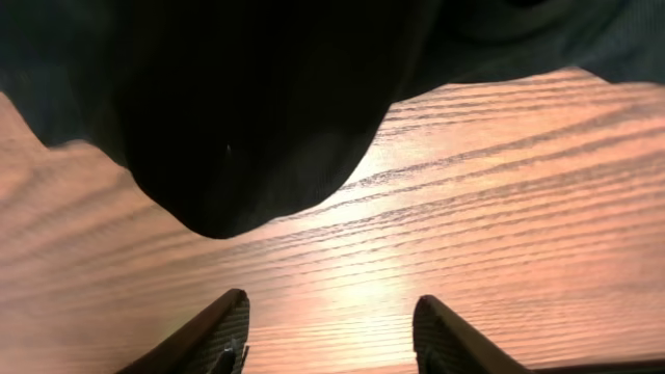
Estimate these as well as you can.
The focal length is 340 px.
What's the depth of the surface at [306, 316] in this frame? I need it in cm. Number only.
19.1
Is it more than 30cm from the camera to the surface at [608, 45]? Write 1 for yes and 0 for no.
0
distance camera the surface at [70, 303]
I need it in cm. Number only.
17.7
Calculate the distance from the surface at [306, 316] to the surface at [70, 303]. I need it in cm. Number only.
12.5
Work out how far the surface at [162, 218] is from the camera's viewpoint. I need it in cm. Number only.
14.5
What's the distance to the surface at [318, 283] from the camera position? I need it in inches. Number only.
6.9
